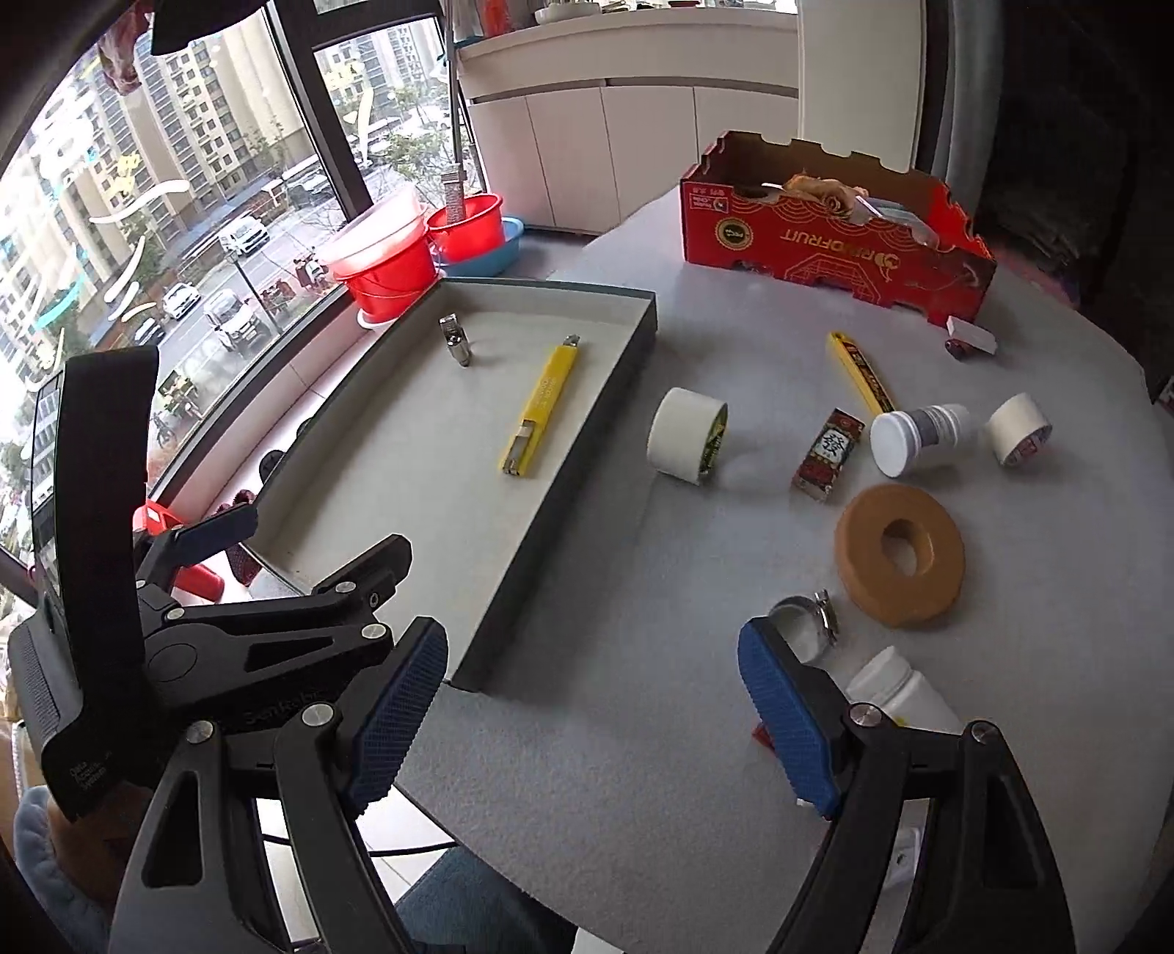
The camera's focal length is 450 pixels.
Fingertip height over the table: 9.3 centimetres
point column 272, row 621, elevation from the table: 12.4 centimetres
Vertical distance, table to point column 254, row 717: 13.5 centimetres
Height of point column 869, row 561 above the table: 1.6 centimetres
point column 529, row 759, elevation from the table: 0.0 centimetres
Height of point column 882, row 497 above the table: 1.7 centimetres
